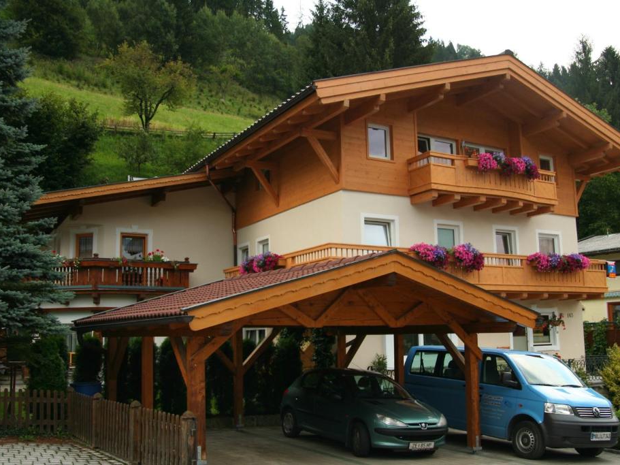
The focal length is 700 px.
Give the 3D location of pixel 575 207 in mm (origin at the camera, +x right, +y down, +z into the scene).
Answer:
(10424, -962, 27165)

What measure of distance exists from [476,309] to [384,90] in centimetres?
891

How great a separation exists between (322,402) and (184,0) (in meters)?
66.9

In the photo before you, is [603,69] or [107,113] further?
[603,69]

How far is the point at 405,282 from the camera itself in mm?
12914

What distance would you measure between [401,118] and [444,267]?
5175mm

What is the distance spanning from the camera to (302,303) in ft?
41.2

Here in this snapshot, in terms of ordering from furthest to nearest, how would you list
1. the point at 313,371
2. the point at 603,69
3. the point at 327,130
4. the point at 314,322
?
the point at 603,69
the point at 327,130
the point at 313,371
the point at 314,322

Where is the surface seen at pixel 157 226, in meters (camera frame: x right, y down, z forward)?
(-5.65, -0.23, 25.96)

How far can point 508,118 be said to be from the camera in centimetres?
2586

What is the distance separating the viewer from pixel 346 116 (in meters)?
21.6

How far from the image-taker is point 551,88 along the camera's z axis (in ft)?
79.0

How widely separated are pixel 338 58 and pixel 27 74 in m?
31.1

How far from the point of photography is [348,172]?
2123 centimetres

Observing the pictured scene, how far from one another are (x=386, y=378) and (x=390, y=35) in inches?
1409

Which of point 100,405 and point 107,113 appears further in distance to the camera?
point 107,113

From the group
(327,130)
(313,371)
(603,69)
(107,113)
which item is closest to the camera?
(313,371)

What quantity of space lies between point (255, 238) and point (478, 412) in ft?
44.5

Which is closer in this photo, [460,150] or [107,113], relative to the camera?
[460,150]

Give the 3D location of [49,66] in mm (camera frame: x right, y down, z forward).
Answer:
(-23927, -15248, 64438)

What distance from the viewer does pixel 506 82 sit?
2349cm

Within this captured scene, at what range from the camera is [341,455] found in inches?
521

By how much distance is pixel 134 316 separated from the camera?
1196cm
